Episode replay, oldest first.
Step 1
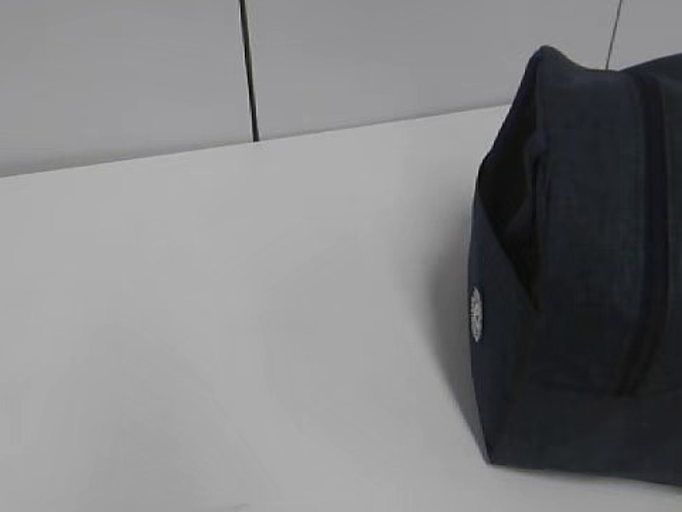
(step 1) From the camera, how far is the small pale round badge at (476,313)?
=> 44.0 centimetres
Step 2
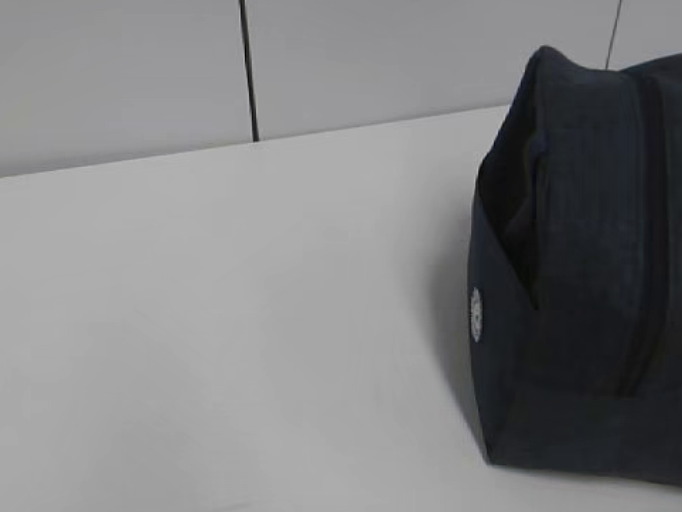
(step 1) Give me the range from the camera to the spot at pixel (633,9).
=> 70.3 centimetres
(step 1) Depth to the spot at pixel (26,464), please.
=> 41.1 centimetres
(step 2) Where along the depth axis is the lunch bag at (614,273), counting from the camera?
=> 32.8 centimetres
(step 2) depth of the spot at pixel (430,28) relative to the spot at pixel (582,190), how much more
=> 33.2 centimetres
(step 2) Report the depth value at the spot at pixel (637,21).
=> 71.5 centimetres
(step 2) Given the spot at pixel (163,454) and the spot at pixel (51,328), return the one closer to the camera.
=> The spot at pixel (163,454)
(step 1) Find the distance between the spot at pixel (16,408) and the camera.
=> 44.1 centimetres
